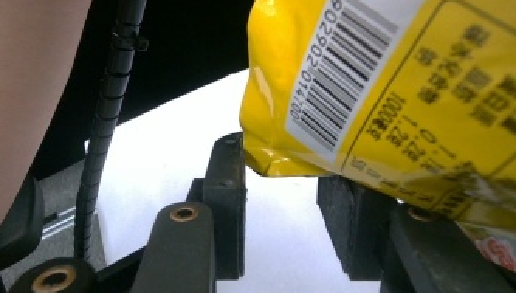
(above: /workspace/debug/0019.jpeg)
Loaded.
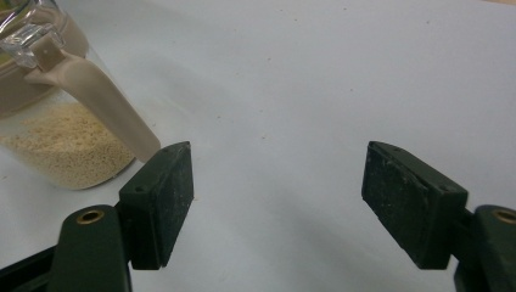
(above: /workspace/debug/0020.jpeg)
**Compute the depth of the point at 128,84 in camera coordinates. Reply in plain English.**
The range from the camera to the point at 128,84 is 25.6 centimetres.

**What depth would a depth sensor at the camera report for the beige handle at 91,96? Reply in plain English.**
The z-distance from the camera to the beige handle at 91,96 is 12.2 centimetres.

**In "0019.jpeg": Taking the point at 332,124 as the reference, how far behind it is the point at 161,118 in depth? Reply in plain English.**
From the camera, the point at 161,118 is more distant than the point at 332,124 by 29.5 centimetres.

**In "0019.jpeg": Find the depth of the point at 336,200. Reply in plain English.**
The distance from the camera to the point at 336,200 is 9.3 centimetres.

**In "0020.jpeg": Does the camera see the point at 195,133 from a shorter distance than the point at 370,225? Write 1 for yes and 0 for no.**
0

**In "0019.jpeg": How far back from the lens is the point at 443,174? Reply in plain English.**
The distance from the camera to the point at 443,174 is 6.1 centimetres.

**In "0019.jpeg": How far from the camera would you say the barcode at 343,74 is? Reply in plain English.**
Seen from the camera, the barcode at 343,74 lies at a depth of 6.2 centimetres.

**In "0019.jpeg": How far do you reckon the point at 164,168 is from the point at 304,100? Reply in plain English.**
Straight-line distance, the point at 164,168 to the point at 304,100: 26.1 centimetres.

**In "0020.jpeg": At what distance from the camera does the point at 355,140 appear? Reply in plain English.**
The distance from the camera to the point at 355,140 is 17.7 centimetres.

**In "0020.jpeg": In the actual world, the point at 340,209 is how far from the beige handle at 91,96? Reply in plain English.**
The 3D distance between the point at 340,209 and the beige handle at 91,96 comes to 14.0 centimetres.

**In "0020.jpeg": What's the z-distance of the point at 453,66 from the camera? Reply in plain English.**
As far as I can tell, the point at 453,66 is 20.3 centimetres from the camera.

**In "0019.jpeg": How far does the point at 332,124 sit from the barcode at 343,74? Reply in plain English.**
Going straight from the barcode at 343,74 to the point at 332,124 covers 1.1 centimetres.

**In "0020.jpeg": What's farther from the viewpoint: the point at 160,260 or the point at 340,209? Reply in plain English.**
From the camera's viewpoint, the farther of the point at 160,260 and the point at 340,209 is the point at 340,209.

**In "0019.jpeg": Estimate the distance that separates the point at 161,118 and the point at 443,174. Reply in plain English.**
The segment joining the point at 161,118 and the point at 443,174 has a length of 33.4 centimetres.

